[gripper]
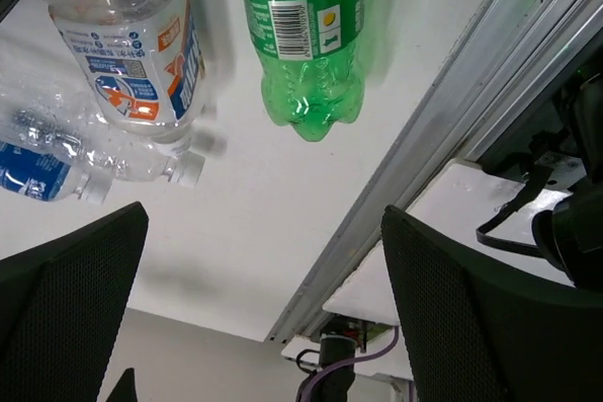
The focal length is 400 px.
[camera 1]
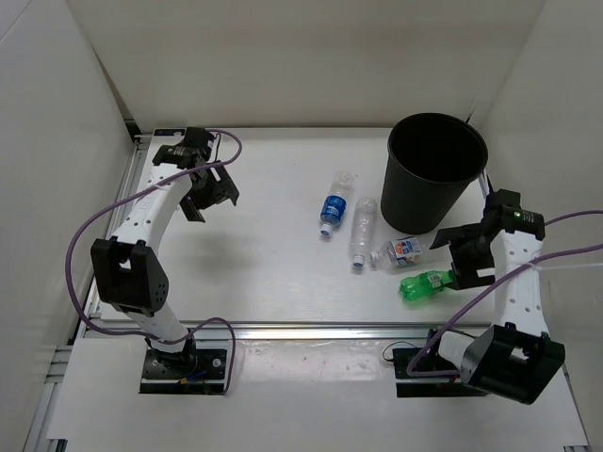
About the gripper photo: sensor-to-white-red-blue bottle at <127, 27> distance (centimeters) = 19.7
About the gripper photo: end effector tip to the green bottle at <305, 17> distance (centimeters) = 8.7
